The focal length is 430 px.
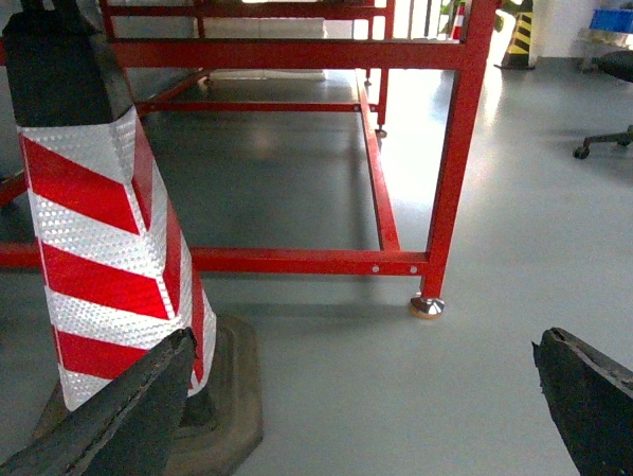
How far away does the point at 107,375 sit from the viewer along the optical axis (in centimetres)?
60.6

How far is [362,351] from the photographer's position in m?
0.86

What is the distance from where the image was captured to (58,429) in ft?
0.22

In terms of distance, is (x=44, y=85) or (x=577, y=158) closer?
(x=44, y=85)

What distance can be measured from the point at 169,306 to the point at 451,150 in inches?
21.04

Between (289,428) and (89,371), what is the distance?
32.5 cm

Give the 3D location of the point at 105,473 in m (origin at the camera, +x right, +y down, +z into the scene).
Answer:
(-0.033, 0.036, 0.066)

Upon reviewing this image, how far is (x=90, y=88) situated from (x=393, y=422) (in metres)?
0.66

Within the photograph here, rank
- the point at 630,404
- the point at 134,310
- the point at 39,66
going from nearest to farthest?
the point at 630,404, the point at 39,66, the point at 134,310

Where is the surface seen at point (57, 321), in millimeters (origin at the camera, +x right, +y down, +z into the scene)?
(-341, 111, 565)

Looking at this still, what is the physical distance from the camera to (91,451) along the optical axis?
6.3 centimetres

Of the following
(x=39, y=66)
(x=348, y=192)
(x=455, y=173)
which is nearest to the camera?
(x=39, y=66)

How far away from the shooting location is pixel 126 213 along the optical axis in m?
0.52

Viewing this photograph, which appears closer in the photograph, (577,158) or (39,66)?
(39,66)

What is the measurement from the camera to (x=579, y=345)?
91 mm

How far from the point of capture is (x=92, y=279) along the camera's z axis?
0.55m

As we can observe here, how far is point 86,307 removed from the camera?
1.841 feet

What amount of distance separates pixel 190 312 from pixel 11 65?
37.9 cm

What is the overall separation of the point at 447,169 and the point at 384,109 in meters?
1.39

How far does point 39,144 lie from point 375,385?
0.65m

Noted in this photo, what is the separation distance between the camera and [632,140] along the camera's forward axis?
6.063 ft

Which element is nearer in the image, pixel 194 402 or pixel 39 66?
pixel 39 66

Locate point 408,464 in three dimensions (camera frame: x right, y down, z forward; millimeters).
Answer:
(145, 358, 661)
